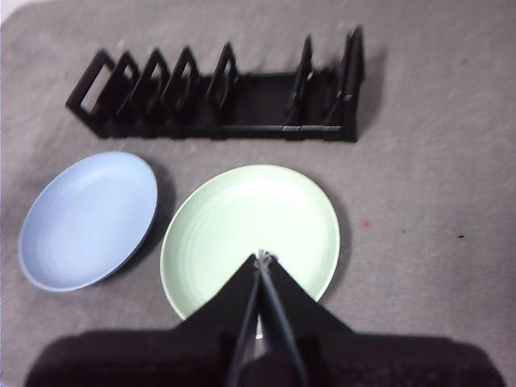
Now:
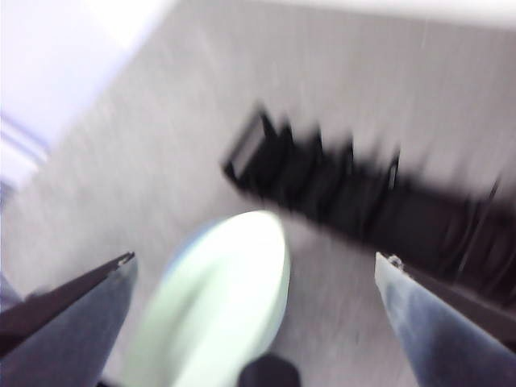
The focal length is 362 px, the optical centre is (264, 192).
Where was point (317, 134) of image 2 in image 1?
[159, 55]
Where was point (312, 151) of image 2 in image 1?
[159, 74]
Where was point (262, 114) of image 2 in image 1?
[105, 57]
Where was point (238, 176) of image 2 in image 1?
[90, 113]
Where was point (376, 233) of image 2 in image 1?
[232, 124]
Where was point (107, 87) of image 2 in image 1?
out of view
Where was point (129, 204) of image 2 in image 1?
out of view
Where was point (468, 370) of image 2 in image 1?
on the gripper
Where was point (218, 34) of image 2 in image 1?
[59, 24]
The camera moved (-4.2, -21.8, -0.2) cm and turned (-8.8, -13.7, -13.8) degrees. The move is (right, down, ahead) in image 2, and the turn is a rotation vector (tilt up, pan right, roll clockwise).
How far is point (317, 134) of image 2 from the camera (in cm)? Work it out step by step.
In image 1: (159, 55)
Lens distortion: small
With the camera's turn undone = (159, 55) rotated by (8.8, 13.7, 13.8) degrees = (287, -20)
Disparity in y = -20 - 134 = -154 px
Pixels from centre = -20 - 192 = -212 px
Depth = (focal length * move down - pixels from centre * move ahead) / disparity = (362 * (-21.8) - (-212) * (-0.2)) / (-154) = (-7891.6 - 42.4) / (-154) = -7934 / (-154) = 51.5 cm
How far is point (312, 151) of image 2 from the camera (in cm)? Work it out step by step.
In image 1: (159, 74)
Lens distortion: small
With the camera's turn undone = (159, 74) rotated by (8.8, 13.7, 13.8) degrees = (282, 1)
Disparity in y = 1 - 151 = -150 px
Pixels from centre = 1 - 192 = -191 px
Depth = (focal length * move down - pixels from centre * move ahead) / disparity = (362 * (-21.8) - (-191) * (-0.2)) / (-150) = (-7891.6 - 38.2) / (-150) = -7929.8 / (-150) = 52.9 cm
